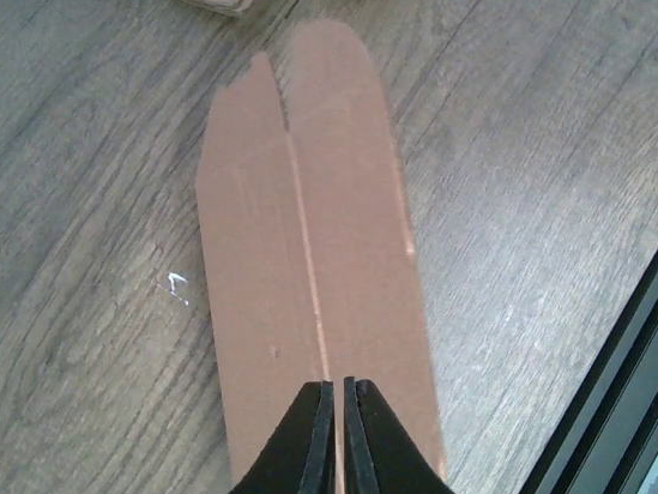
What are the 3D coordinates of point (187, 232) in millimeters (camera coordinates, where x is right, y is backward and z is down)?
(-92, -307, -10)

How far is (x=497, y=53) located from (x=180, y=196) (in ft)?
0.78

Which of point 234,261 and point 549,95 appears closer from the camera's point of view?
point 234,261

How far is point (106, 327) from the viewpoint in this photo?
30.2cm

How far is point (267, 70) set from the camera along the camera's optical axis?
12.04 inches

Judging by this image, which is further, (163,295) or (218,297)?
(163,295)

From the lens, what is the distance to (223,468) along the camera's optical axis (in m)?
0.30

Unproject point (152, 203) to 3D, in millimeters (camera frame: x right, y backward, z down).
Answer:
(-115, -308, -29)

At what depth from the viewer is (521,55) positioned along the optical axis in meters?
0.32

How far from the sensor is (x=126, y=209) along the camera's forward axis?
1.008ft

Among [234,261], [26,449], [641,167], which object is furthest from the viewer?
[641,167]

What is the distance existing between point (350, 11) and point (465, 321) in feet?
0.74

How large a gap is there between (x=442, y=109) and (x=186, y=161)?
0.18m

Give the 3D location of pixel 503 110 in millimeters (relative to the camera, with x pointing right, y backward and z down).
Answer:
(120, -318, -94)

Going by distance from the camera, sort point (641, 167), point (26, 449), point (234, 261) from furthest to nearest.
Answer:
point (641, 167), point (26, 449), point (234, 261)

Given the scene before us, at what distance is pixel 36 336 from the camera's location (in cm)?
30.1

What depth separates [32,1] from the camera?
1.031 ft

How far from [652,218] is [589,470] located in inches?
6.84

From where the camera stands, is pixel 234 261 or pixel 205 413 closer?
pixel 234 261

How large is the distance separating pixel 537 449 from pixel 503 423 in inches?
1.08

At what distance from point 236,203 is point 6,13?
223mm

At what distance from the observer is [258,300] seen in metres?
0.25

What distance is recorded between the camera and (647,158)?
318 millimetres
